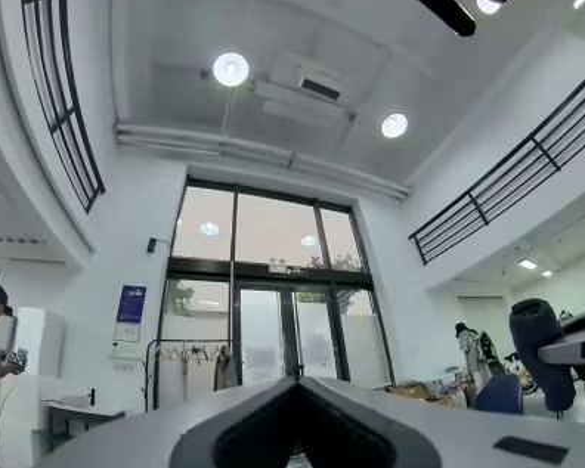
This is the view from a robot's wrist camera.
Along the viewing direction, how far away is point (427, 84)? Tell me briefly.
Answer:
About 3.52 m.
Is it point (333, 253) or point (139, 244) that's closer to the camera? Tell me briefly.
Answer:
The nearer one is point (139, 244).
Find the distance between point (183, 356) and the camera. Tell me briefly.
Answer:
2.09 m from the camera.
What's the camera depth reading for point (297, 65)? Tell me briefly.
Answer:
Roughly 3.20 m from the viewpoint.
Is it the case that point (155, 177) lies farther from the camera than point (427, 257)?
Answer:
no
